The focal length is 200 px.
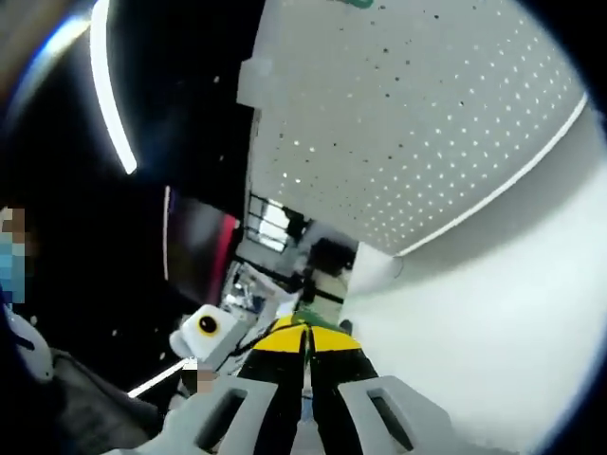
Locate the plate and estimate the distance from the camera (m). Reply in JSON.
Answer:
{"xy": [427, 123], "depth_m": 0.186}

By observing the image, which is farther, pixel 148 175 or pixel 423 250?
pixel 148 175

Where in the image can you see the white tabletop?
[492, 313]

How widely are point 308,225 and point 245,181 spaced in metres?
2.911

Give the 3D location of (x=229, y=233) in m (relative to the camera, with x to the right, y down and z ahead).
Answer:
(-0.275, -0.003, 0.682)

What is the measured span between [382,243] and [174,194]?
721 millimetres

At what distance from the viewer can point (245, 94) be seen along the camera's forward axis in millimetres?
2337

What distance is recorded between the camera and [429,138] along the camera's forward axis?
0.661ft

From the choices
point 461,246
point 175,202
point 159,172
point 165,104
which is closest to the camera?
point 461,246

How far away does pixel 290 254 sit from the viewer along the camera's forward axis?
5.357 meters

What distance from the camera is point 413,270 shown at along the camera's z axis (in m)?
0.367

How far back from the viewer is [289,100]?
222 mm

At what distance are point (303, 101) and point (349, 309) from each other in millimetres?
541

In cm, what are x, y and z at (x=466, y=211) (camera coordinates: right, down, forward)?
(27.2, -3.9, 26.3)

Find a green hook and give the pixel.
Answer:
(305, 318)

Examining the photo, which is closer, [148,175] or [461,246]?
[461,246]

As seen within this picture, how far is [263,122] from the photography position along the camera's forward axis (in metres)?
0.263

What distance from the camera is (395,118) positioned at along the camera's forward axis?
0.199 meters

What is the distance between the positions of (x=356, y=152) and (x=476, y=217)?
23.0 centimetres

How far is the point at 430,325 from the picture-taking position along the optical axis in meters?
0.256
